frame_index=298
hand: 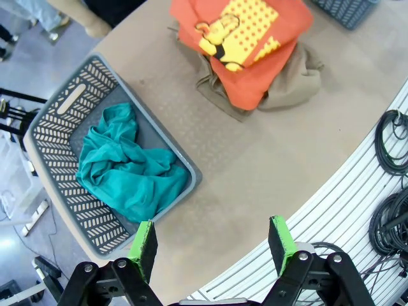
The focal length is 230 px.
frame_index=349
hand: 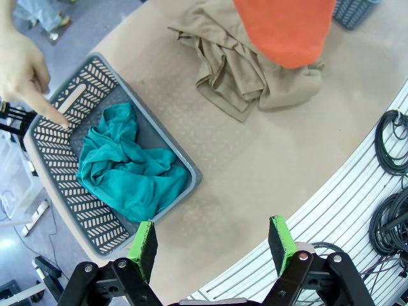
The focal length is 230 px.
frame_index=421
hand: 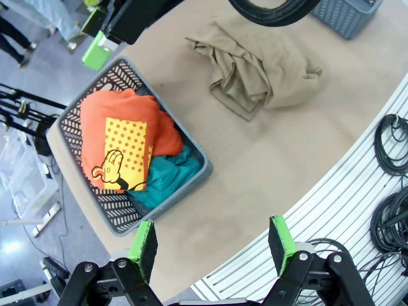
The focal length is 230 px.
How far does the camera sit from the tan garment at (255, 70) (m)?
0.458 m
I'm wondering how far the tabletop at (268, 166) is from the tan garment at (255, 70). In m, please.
0.201 m
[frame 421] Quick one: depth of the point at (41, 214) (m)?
1.614 m
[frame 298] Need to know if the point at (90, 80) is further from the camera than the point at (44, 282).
no
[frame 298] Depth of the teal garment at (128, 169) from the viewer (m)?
0.379 m
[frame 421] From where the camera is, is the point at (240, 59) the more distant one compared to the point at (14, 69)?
no
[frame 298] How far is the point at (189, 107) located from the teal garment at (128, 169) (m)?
0.172 m
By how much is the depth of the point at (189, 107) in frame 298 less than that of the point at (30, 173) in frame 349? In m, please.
0.948 m
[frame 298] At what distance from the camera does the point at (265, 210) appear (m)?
0.414 m
